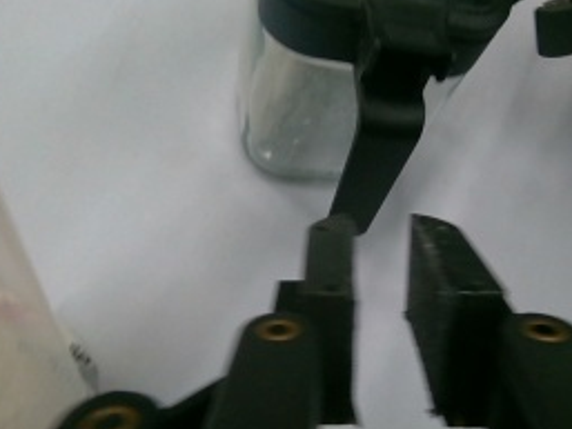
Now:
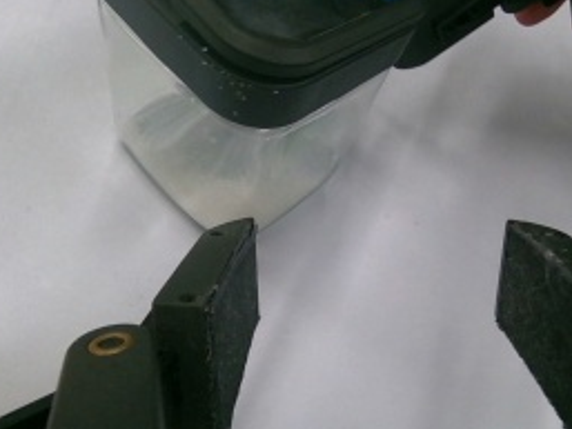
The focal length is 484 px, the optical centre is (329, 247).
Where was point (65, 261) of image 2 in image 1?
[164, 199]
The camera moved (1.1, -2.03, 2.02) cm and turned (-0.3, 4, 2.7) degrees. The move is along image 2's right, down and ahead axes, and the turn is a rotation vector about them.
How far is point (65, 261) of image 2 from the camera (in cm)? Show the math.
In image 1: (164, 199)
Lens distortion: small
Corrected for the turn = (164, 199) rotated by (0.3, -4, -2.7) degrees = (123, 204)
Shift in x = 123 - 65 = 58 px
Pixels from centre = 123 - 329 = -206 px
Depth = (focal length · move right - pixels from centre · move ahead) / shift = (484 · 1.1 - (-206) · 2.02) / 58 = (532.4 - (-416.12)) / 58 = 948.52 / 58 = 16.4 cm
